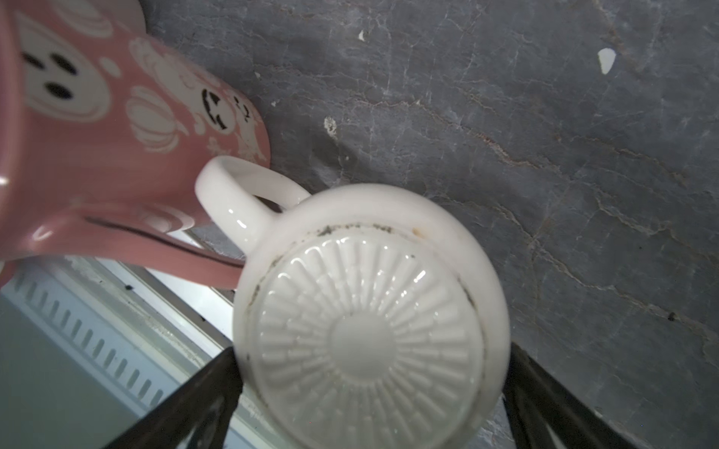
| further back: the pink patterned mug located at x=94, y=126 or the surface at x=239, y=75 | the surface at x=239, y=75 |
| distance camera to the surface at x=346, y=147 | 16 centimeters |
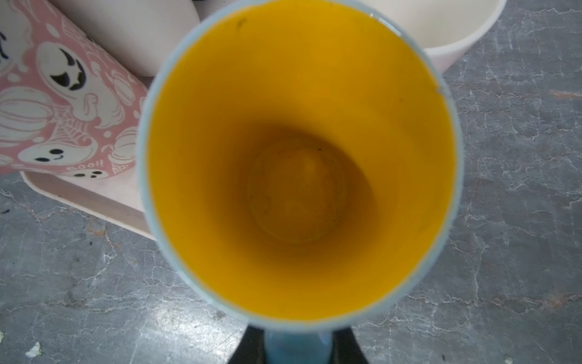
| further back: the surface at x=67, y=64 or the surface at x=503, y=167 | the surface at x=503, y=167 |
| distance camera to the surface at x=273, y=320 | 5 centimeters |
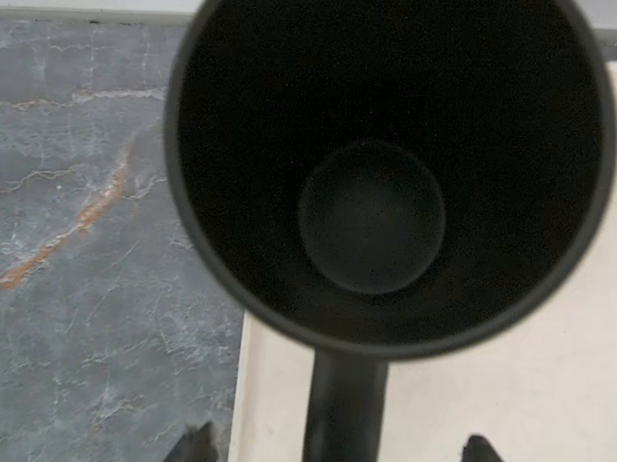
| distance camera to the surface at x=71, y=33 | 22 centimeters |
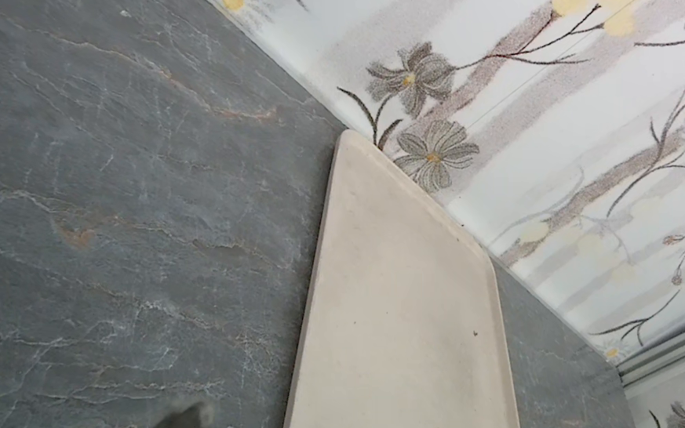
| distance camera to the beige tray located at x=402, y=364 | 46 centimeters |
